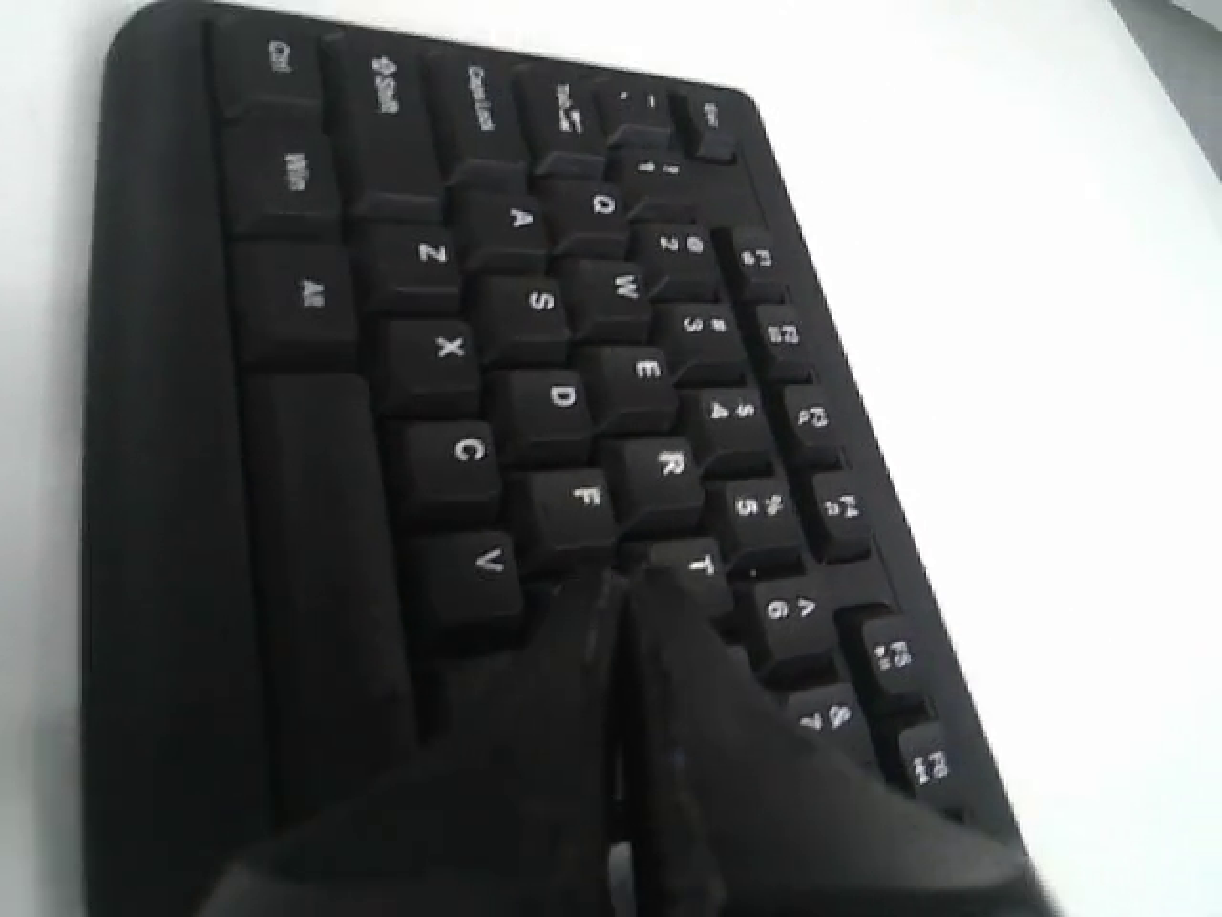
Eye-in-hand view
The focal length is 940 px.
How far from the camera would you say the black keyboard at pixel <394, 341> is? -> 15.5 cm
